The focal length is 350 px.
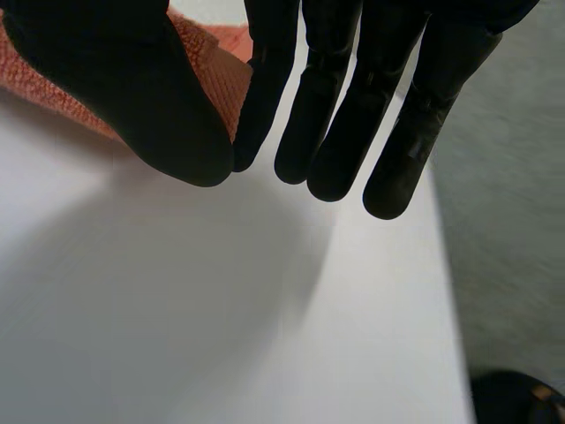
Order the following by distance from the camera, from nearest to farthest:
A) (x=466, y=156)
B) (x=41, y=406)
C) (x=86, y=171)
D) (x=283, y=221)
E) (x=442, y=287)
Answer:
(x=41, y=406) → (x=86, y=171) → (x=283, y=221) → (x=442, y=287) → (x=466, y=156)

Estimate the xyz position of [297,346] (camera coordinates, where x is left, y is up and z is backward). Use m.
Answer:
(-0.010, -0.074, -0.187)

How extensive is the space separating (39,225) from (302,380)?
14.2 centimetres

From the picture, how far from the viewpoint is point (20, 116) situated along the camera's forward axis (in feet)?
0.50

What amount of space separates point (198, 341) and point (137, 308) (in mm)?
30

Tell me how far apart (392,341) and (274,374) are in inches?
4.10

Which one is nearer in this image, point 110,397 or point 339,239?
point 110,397

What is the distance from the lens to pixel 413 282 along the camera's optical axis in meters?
0.29

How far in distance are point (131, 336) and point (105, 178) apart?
0.07m

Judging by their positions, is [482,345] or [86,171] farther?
[482,345]

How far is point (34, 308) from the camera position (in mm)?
125

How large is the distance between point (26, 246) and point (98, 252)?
25mm

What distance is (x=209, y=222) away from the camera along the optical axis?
0.19 m

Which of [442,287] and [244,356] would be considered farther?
[442,287]

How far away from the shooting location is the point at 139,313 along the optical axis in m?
0.15

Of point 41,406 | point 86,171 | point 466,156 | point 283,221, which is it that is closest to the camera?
point 41,406

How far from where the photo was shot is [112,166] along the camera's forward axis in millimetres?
171

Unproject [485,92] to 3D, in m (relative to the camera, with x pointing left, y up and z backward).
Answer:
(-0.339, 0.192, -0.566)

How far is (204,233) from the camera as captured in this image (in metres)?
0.19

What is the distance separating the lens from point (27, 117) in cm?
15.4

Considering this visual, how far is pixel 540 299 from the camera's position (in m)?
0.73

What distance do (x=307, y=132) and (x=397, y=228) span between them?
20.2 cm

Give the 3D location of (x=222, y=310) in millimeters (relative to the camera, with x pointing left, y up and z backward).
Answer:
(28, -50, -170)
